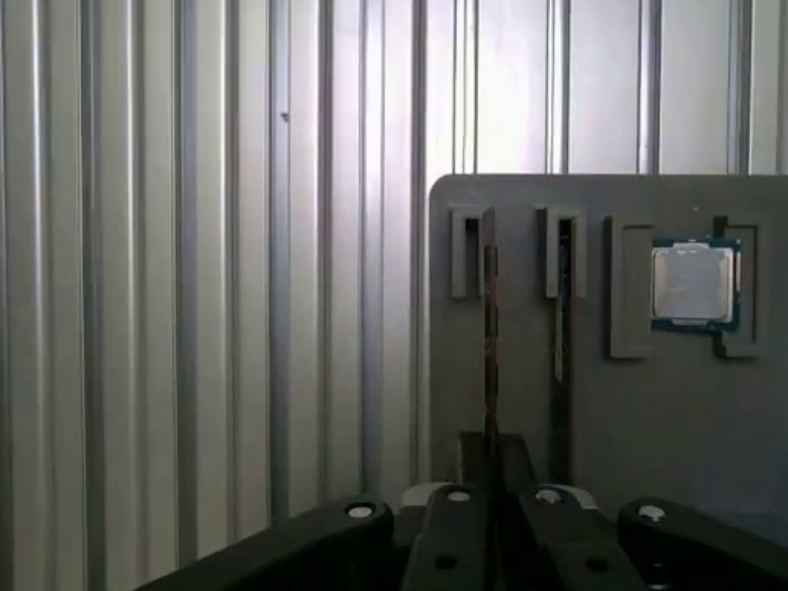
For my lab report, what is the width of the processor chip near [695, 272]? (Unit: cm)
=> approximately 3.3 cm
